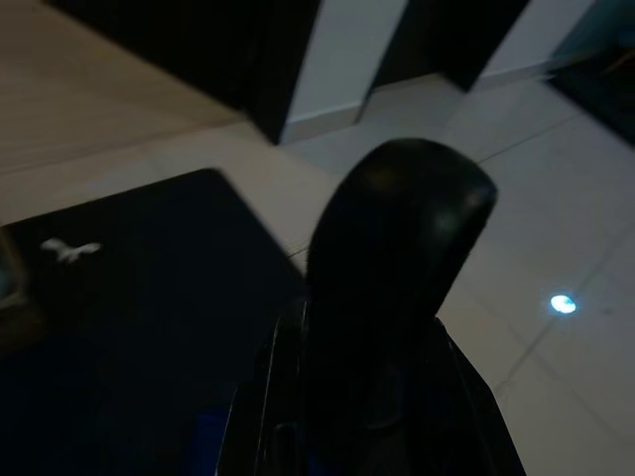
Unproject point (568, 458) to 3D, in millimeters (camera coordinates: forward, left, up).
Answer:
(827, -524, -473)

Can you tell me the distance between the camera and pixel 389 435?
0.077 meters

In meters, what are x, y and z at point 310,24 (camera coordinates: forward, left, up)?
(1.028, 0.016, 0.534)

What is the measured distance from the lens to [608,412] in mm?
909

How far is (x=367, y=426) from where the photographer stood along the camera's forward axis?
7.5cm

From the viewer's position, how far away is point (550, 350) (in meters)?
0.989

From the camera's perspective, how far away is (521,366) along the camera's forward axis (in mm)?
943

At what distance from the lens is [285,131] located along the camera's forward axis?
4.126ft

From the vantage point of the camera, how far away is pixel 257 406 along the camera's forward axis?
0.220ft

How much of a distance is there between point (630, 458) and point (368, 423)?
1113 mm

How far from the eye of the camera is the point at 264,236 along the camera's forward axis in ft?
3.342

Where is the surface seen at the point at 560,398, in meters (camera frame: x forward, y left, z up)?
(0.911, -0.559, -0.382)

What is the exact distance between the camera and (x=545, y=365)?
0.956 m
